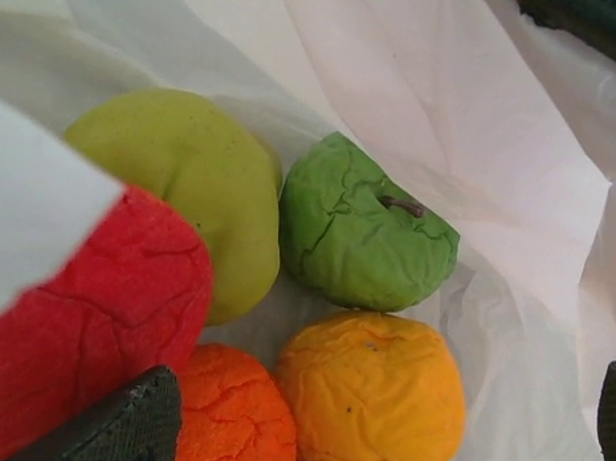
### Which object is more distant from the gripper's fingertips, the orange fruit at x=232, y=456 or the green apple at x=358, y=237?
green apple

### In this wrist-camera shot, is the yellow-orange fruit at x=374, y=402 to the right or the left of the orange fruit at x=232, y=456?
right

### The red fruit at x=80, y=330 stays where it is. Does the green apple at x=358, y=237 need to be moved left or right to reach it?
left

### Suppose the red fruit at x=80, y=330 doesn't move. Would the yellow-orange fruit at x=374, y=402 have to travel farther from the camera or closer to the camera to reach it?
closer

### Seen from the camera, does the yellow-green pear at x=192, y=178 appear farther or closer than the red fruit at x=80, y=330?
farther

